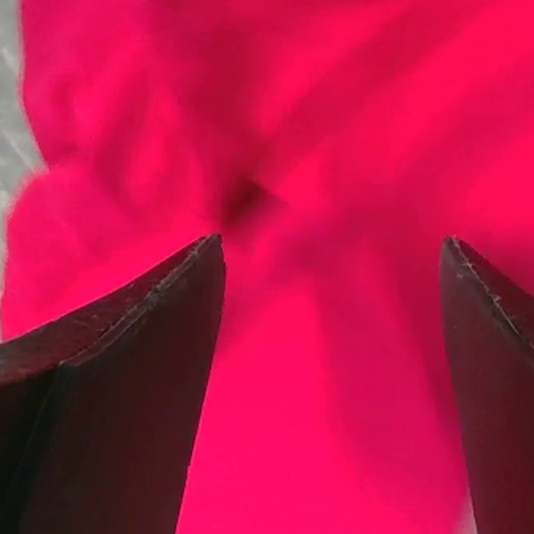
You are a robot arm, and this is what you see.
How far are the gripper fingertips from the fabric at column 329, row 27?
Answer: 64 mm
